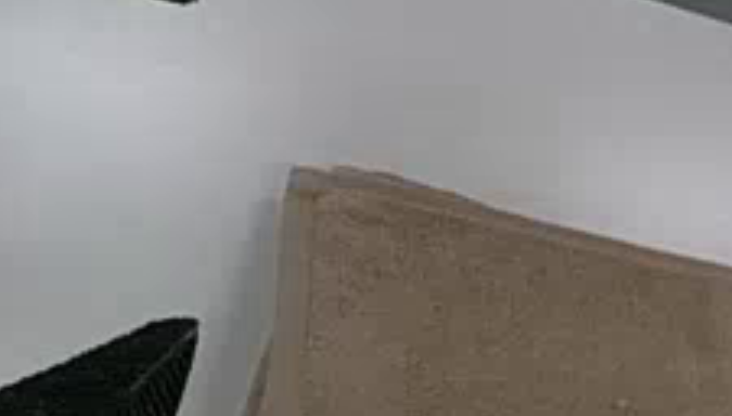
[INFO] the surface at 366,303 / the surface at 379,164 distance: 7.2cm.
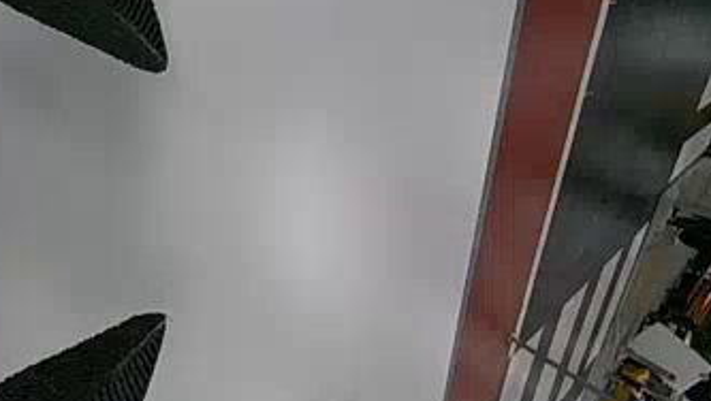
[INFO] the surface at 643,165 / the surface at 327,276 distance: 485.0cm.
